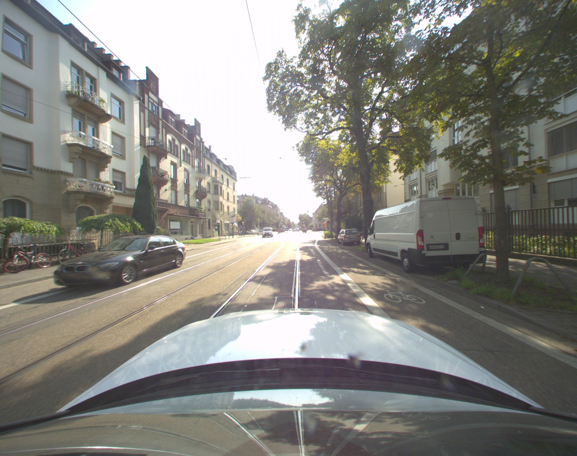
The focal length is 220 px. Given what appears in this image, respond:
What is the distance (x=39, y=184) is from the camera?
14.4m

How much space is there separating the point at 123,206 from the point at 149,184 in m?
6.45

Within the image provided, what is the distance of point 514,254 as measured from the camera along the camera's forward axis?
8.82 metres

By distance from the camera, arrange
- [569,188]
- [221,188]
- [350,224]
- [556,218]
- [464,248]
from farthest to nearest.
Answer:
[221,188] > [350,224] > [569,188] > [556,218] > [464,248]

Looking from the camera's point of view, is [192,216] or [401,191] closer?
[192,216]

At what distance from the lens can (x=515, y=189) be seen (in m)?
14.7

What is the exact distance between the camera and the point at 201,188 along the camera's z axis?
125ft

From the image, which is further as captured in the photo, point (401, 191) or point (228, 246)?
point (401, 191)

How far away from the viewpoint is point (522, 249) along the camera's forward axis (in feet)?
28.7

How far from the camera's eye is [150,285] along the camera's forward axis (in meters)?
6.19

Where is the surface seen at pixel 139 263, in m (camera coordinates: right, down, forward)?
(-4.85, 1.15, 6.86)

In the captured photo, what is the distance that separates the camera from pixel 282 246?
65.4ft

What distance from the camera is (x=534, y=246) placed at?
853 centimetres

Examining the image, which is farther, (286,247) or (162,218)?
(162,218)

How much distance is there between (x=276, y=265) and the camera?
29.7 ft

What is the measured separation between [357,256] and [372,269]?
4.04m

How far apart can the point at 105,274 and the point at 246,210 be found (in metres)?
70.3

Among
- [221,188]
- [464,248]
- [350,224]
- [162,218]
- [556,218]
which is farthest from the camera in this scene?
[221,188]

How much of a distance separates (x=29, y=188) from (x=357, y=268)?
67.4ft

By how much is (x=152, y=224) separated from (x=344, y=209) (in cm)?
3006

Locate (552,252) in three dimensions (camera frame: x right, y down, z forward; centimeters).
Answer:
(955, 93, 794)

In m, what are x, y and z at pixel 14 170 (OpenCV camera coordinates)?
(-17.20, -3.43, 13.37)

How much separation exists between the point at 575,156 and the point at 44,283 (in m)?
24.3
